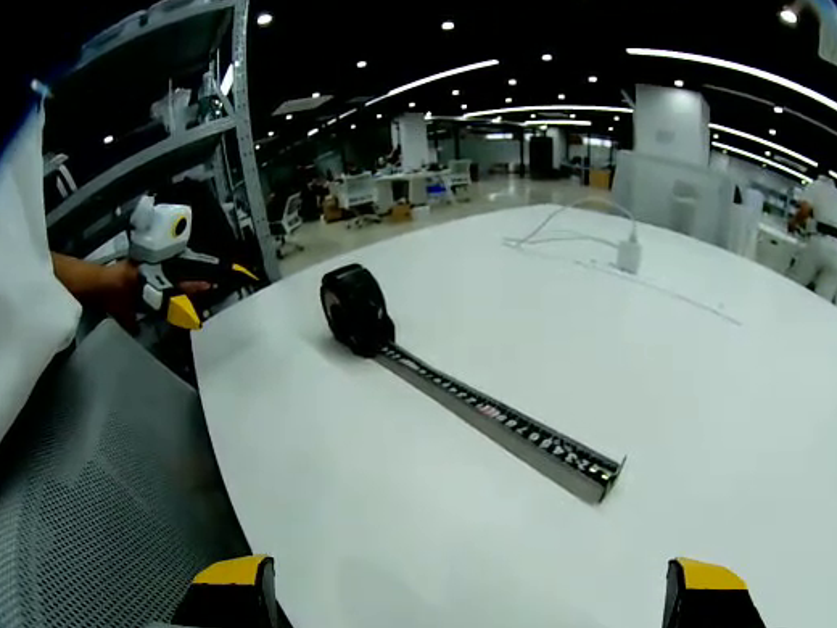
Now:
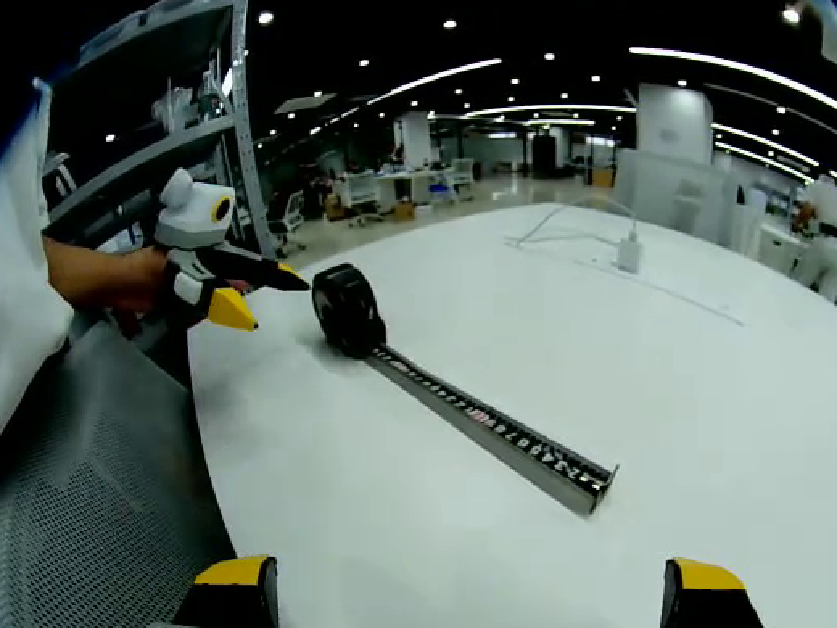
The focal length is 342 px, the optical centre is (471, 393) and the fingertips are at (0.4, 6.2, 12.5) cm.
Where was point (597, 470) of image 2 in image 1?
[606, 461]
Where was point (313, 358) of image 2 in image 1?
[320, 356]
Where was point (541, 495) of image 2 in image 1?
[552, 486]
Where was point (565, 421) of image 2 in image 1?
[573, 415]
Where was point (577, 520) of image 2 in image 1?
[586, 511]
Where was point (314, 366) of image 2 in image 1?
[322, 364]
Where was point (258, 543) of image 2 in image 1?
[272, 539]
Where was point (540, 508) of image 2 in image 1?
[549, 500]
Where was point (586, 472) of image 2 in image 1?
[596, 464]
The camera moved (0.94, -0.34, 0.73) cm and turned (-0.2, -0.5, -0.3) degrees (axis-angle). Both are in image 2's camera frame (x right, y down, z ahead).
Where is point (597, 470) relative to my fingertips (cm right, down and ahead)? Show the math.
In image 1: (606, 461)
Lens distortion: small
Without the rotation = (606, 461) rotated by (0.2, 0.5, 0.3) degrees = (609, 461)
Disparity in x = 609 − 597 = 12 px
Pixels from centre = 609 − 471 = 138 px
Depth = (focal length × move right − pixels from centre × move ahead) ÷ disparity = (342 × 0.94 − 138 × 0.73) ÷ 12 = (321.48 − 100.74) ÷ 12 = 220.74 ÷ 12 = 18.4 cm
Right of the camera ≈ 7.3 cm
Down from the camera ≈ 4.4 cm
Offset = (right, down, depth) − fingertips = (7.3, 4.4, 18.4) − (0.4, 6.2, 12.5) = (6.9, -1.8, 5.9) cm
Would the fingertips close on that exact spot? no
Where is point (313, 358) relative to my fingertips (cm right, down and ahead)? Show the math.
In image 1: (320, 356)
Lens distortion: too large to triangulate
Estimated depth ≈ 31.5 cm
Right of the camera ≈ -15.8 cm
Down from the camera ≈ -3.5 cm
Offset = (right, down, depth) − fingertips = (-15.8, -3.5, 31.5) − (0.4, 6.2, 12.5) = (-16.2, -9.7, 19.0) cm
Would the fingertips close on that exact spot? no
